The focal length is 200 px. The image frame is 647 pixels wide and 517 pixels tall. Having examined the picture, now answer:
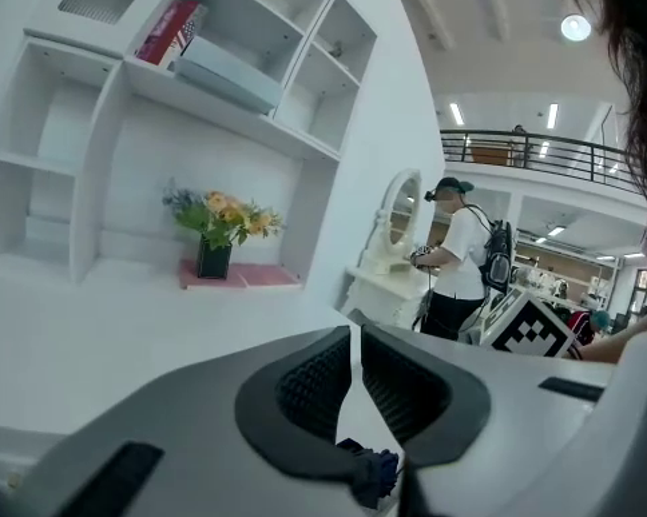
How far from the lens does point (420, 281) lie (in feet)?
4.75

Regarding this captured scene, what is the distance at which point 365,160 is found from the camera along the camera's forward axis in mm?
1086

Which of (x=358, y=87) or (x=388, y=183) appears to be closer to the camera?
(x=358, y=87)

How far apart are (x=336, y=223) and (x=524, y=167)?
4248mm

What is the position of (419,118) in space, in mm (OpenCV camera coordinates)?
(793, -1185, 1334)

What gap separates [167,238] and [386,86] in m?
1.44

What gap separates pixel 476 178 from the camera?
3.06 metres

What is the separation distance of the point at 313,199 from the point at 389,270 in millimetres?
882

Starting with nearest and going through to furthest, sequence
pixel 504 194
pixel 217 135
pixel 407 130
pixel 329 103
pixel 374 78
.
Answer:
pixel 217 135 → pixel 329 103 → pixel 374 78 → pixel 407 130 → pixel 504 194

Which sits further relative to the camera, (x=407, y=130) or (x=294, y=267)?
(x=407, y=130)

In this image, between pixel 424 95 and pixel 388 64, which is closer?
pixel 388 64

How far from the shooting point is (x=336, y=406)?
0.312 feet

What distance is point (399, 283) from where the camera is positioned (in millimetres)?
1225

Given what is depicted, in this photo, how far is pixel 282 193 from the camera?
2.717 ft

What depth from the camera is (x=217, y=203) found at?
17.86 inches

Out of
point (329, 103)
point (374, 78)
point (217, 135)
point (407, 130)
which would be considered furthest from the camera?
point (407, 130)

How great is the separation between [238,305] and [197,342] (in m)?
0.19

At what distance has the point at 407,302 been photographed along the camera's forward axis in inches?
41.09

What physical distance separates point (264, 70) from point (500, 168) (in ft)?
13.90

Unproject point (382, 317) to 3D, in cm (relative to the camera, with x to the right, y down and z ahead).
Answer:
(33.4, 34.5, 111.8)

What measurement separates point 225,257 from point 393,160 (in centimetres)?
125.5

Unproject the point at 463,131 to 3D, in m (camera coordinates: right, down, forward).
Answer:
(3.057, -2.772, 3.264)

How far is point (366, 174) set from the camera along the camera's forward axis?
113.3 cm
